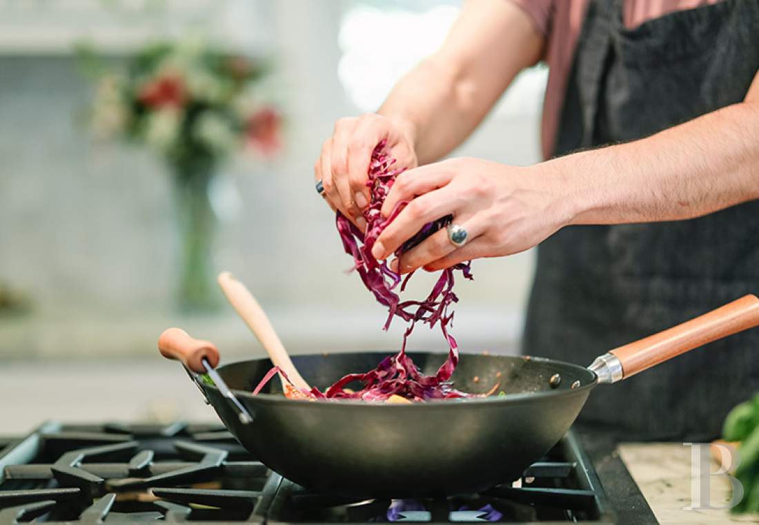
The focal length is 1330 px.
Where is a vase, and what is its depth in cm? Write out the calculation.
Pixel: (196, 235)
Opposite edges: (192, 158), (197, 311)
Apparent size = √((197 − 192)² + (311 − 158)²) = 153 px
Actual size ≈ 28.2 cm
Distance from the camera = focal length × actual size / apparent size = 1330 × 28.2 / 153 = 245.1 cm
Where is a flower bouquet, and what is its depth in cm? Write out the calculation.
Pixel: (188, 131)
Opposite edges: (174, 43), (214, 304)
Apparent size = √((214 − 174)² + (304 − 43)²) = 264 px
Actual size ≈ 47.6 cm
Distance from the camera = focal length × actual size / apparent size = 1330 × 47.6 / 264 = 239.8 cm
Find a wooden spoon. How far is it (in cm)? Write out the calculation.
Pixel: (263, 331)
Opposite edges: (223, 272), (303, 396)
Apparent size = √((303 − 223)² + (396 − 272)²) = 148 px
Actual size ≈ 14.0 cm
Distance from the camera = focal length × actual size / apparent size = 1330 × 14.0 / 148 = 125.8 cm
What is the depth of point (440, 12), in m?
2.637
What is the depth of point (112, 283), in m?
2.666
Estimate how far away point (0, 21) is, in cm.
238.7
